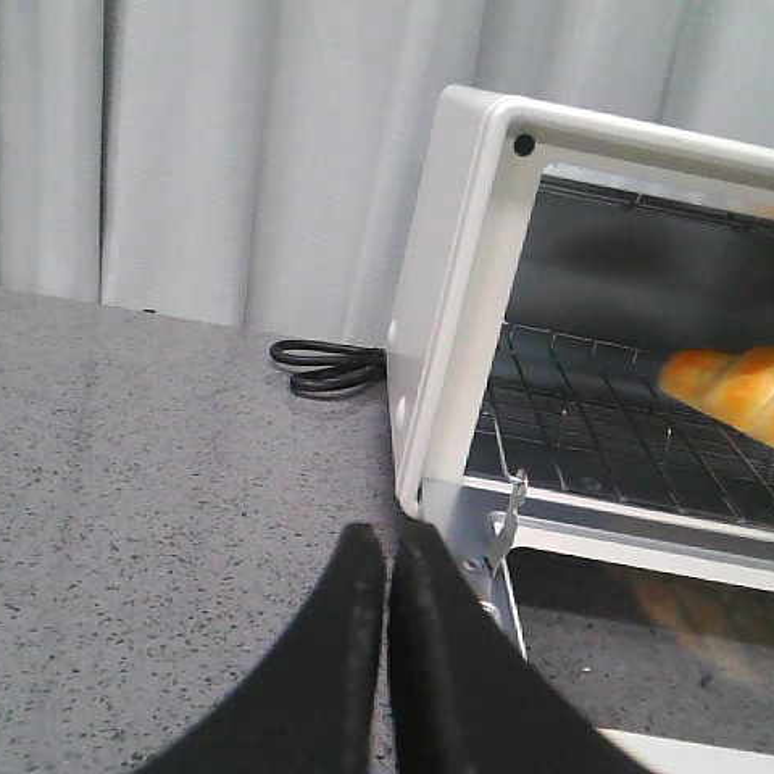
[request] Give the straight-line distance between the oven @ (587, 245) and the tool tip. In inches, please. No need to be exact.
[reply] About 17 in.
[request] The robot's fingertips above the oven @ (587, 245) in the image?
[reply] No.
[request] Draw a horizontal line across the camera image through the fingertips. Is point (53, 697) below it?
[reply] Yes.
